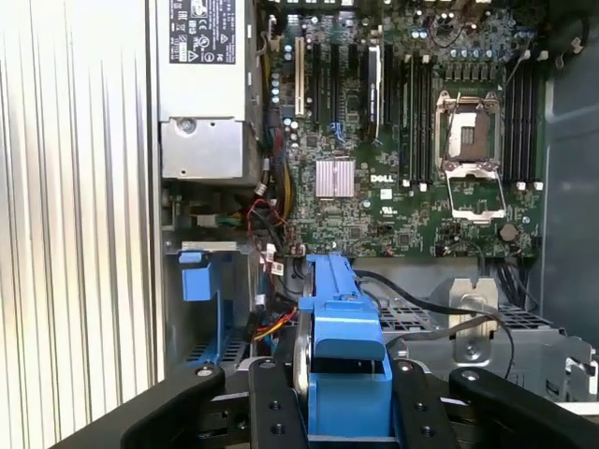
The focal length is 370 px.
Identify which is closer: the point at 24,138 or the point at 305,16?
the point at 305,16

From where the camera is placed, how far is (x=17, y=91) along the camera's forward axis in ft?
1.45

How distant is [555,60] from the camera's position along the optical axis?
0.41 metres

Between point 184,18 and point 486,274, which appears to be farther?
point 486,274

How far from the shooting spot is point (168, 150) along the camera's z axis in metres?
0.28

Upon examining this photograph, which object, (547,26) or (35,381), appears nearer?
(547,26)

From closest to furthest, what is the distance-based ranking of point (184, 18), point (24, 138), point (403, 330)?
point (184, 18)
point (403, 330)
point (24, 138)

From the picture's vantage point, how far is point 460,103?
0.42 metres

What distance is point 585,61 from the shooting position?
37.7 centimetres

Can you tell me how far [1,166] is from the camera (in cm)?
44.9

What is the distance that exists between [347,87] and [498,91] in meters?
0.18

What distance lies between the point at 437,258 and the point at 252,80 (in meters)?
0.30

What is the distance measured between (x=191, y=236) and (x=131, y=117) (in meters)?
0.23

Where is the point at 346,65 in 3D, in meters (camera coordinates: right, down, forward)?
(0.052, -0.185, 0.420)

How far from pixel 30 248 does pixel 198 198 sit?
0.894ft

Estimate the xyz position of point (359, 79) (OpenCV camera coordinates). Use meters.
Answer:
(0.067, -0.169, 0.421)

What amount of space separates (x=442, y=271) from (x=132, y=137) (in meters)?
0.41

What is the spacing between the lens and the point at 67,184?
1.474 ft

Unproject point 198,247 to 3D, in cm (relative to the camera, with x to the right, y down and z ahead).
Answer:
(-8.3, 1.7, 29.8)

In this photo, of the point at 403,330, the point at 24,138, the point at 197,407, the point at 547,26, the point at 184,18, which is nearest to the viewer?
the point at 197,407

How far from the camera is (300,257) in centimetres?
44.0

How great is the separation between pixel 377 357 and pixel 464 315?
300mm

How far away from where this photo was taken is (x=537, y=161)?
0.43 m
